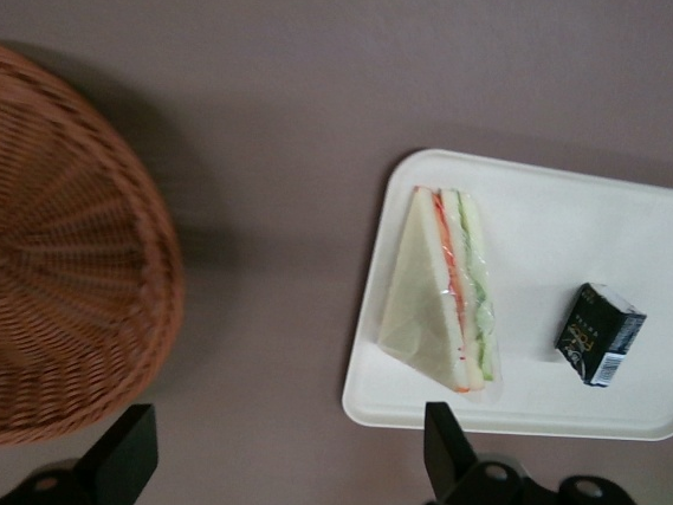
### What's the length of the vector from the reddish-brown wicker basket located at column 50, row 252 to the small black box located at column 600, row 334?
0.434 metres.

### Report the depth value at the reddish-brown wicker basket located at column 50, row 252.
0.335 metres.

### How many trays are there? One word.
One

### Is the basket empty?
Yes, the visible part of the basket is empty.

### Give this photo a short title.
Lunch tray beside a wicker basket

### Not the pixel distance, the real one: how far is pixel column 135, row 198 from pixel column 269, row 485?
0.336 metres.

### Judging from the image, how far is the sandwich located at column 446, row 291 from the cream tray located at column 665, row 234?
0.227 metres.

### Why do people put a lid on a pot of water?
A lid traps heat so the water boils faster.

